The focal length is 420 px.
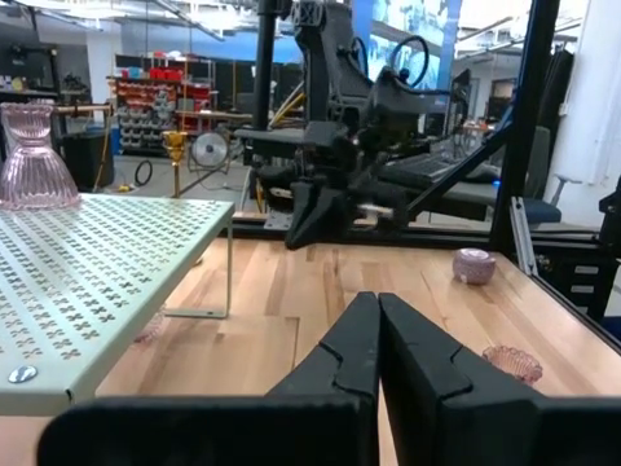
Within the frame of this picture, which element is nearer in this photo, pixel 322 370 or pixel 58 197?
pixel 322 370

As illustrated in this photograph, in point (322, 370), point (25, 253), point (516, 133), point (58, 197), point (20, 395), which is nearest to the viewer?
point (322, 370)

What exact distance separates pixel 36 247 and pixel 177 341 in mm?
132

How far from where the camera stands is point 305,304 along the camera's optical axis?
41.3 centimetres

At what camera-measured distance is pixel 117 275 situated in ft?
0.80

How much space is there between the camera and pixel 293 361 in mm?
338

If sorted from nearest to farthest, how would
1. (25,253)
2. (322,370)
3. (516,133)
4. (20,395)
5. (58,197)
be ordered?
(322,370) < (20,395) < (25,253) < (58,197) < (516,133)

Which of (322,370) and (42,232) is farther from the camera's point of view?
(42,232)

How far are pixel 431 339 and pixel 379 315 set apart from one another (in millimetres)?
16

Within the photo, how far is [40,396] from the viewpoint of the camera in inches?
6.34

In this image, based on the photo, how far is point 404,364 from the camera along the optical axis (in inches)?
2.98

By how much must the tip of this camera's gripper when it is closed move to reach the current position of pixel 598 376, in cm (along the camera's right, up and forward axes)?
(21.3, -9.5, 20.8)

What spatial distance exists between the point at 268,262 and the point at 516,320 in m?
0.27

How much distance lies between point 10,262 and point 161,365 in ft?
0.42

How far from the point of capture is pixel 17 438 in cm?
27.2

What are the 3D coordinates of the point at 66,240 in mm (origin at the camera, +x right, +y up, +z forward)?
(-161, -5, 287)

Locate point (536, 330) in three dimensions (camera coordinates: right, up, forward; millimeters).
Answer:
(209, -91, 372)

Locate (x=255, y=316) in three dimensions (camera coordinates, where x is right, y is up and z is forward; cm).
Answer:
(-5.0, -7.8, 39.5)

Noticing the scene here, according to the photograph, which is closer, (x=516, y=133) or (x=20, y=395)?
(x=20, y=395)

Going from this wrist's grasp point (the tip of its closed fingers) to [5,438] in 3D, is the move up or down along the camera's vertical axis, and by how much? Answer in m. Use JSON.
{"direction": "down", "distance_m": 0.108}

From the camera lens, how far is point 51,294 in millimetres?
224

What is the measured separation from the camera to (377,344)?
7.5cm

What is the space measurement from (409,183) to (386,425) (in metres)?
0.56

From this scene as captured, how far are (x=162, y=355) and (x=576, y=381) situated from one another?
1.081ft

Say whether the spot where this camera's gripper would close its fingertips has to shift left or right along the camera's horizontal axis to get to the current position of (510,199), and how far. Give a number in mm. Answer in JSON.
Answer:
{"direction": "right", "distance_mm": 319}

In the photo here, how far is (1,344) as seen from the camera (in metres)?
0.18

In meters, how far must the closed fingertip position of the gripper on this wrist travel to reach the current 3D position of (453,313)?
0.32
